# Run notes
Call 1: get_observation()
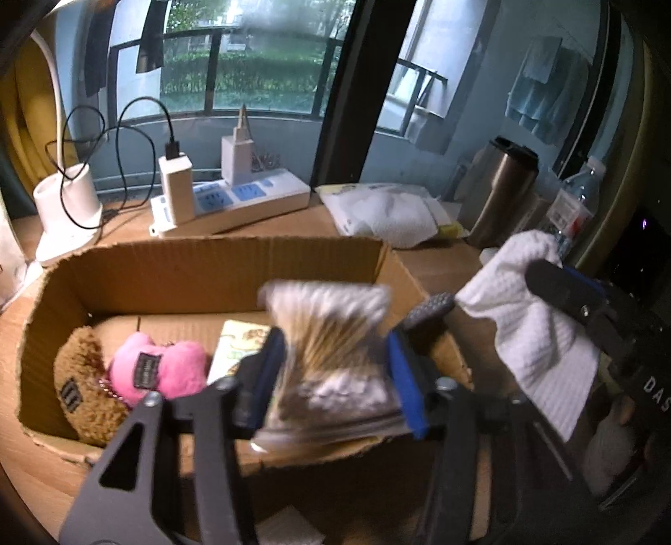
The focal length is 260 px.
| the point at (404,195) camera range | 32.0 centimeters |
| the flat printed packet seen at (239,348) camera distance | 14.5 centimeters |
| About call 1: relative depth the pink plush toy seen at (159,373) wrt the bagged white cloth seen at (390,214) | -17.7 centimeters |
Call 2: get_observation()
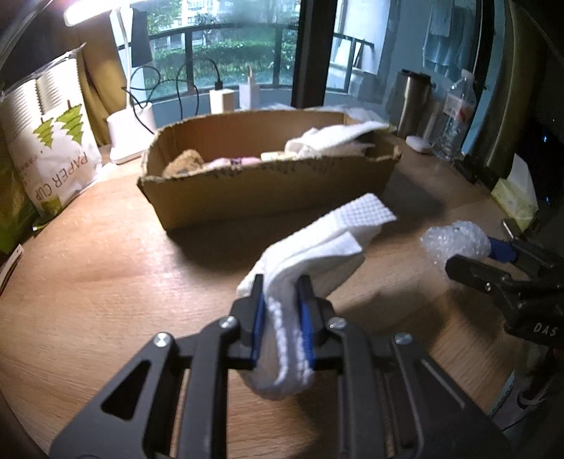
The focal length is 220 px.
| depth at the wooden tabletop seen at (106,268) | 15.5 centimeters |
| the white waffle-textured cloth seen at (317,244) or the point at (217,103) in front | the white waffle-textured cloth seen at (317,244) |
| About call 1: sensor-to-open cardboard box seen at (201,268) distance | 15.7 centimeters |
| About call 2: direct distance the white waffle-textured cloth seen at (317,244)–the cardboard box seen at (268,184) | 8.1 centimeters |
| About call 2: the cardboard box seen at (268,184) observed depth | 18.1 centimeters |
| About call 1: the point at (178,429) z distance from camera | 6.1 centimeters |
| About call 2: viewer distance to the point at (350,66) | 165.6 centimeters |
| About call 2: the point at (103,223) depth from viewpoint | 19.2 centimeters |
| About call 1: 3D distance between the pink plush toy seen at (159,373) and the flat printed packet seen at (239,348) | 5.3 centimeters |
